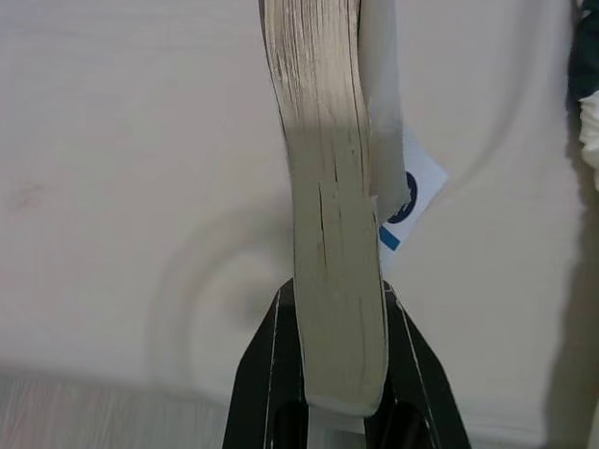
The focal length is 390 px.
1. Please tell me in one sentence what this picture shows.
A black gripper reaches in from the bottom of the view and holds a thick book with its page edges facing the camera, above a pale surface.
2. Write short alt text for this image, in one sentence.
A book held page-edge up by a black gripper over a pale surface.
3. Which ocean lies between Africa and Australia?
The Indian Ocean
4. Range to the paperback book at [325, 216]?
Measured from the camera, the paperback book at [325, 216] is 7.3cm away.
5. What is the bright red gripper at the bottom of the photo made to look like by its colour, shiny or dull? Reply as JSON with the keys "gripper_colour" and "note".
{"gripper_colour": "black", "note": "The gripper at the bottom is black, not bright red."}
